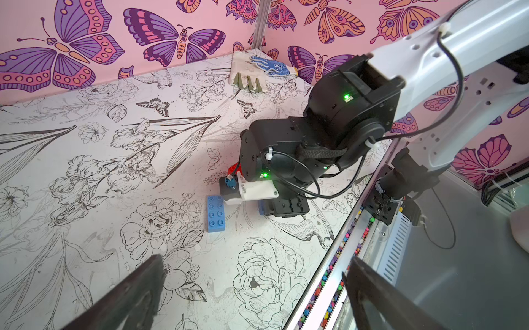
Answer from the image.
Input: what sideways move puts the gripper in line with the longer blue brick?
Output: Left: 8 cm
